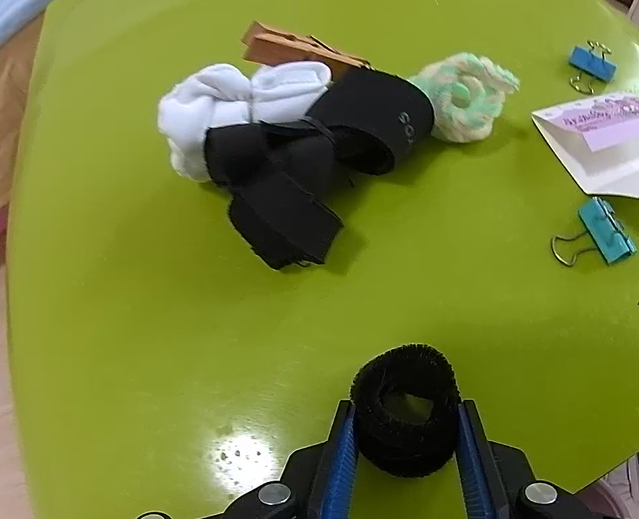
Query: Not the pixel distance, the real one: how far is point (356, 75) from point (494, 169) (inches)? Just the number.
Result: 2.6
Query: Where along the depth axis is point (356, 75), counting from the camera (inches)? Just the number.
Result: 5.5
Query: What depth does the camera see point (292, 49) at (inches)? Just the number.
Result: 6.0
Query: Which has the lower depth value, point (596, 182) or point (120, 171)?
Result: point (596, 182)
